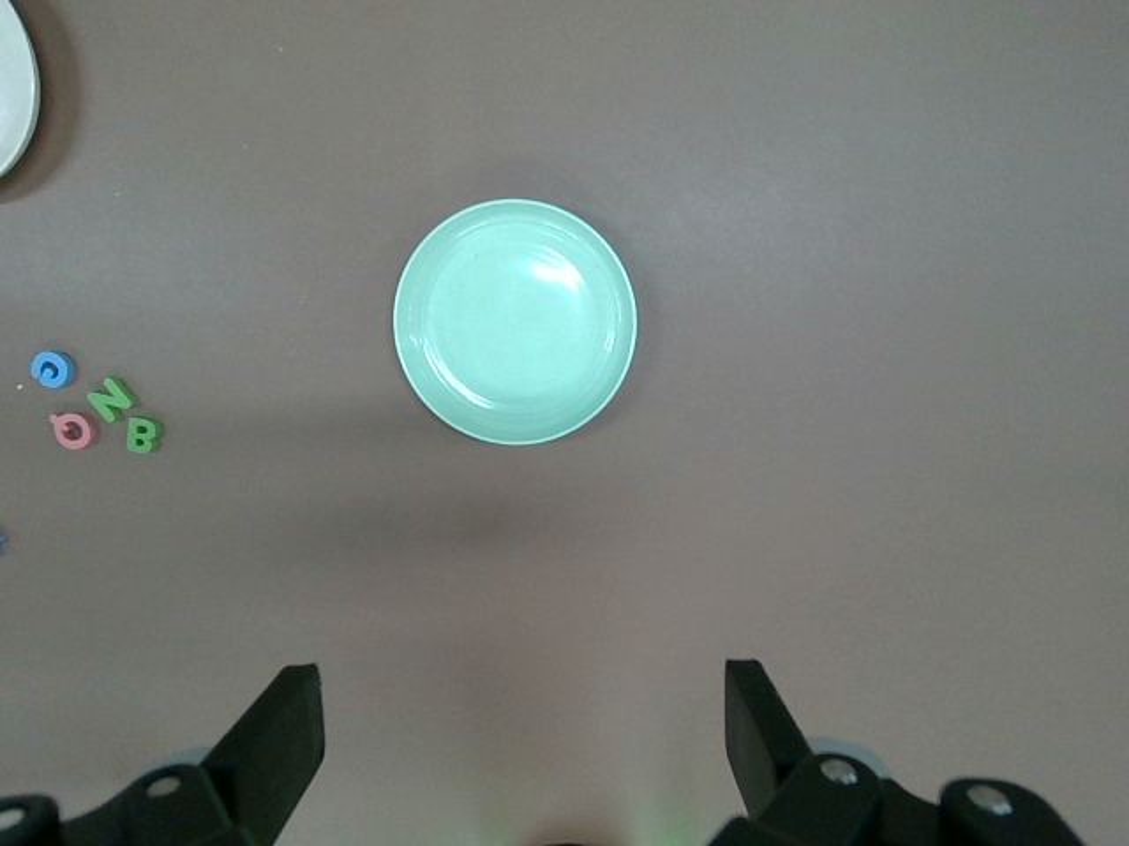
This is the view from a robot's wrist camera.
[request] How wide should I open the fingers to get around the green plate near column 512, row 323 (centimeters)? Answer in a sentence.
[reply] The width across the green plate near column 512, row 323 works out to 19.9 cm.
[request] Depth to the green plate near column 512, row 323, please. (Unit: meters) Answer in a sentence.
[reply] Measured from the camera, the green plate near column 512, row 323 is 0.577 m away.
